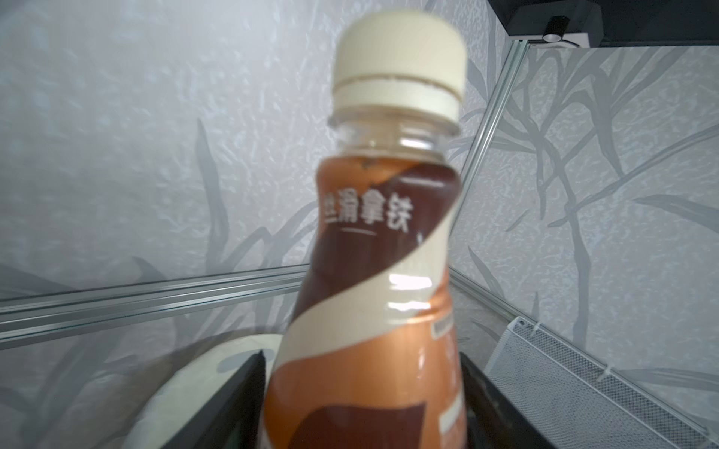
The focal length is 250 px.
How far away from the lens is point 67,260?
0.27 meters

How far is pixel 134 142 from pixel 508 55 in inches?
30.22

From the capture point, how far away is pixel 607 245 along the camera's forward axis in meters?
0.53

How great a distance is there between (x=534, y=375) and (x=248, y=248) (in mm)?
654

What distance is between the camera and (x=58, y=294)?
0.26m

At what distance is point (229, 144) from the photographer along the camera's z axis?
0.32m

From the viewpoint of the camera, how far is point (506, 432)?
0.200 ft

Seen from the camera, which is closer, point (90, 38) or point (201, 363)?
point (90, 38)

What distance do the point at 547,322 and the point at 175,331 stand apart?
75.5 centimetres

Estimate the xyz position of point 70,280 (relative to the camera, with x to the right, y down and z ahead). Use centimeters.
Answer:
(-31.1, 5.7, 27.2)

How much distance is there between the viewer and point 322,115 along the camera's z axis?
381 mm

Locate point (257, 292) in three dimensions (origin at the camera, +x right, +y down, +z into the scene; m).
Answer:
(-0.173, 0.111, 0.436)

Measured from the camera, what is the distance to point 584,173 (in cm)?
54.9

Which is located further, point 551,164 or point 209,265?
point 551,164

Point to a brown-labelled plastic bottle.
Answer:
(388, 233)

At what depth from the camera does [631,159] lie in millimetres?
499

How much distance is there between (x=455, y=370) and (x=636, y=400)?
27.44 inches

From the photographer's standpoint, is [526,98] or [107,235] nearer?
[107,235]
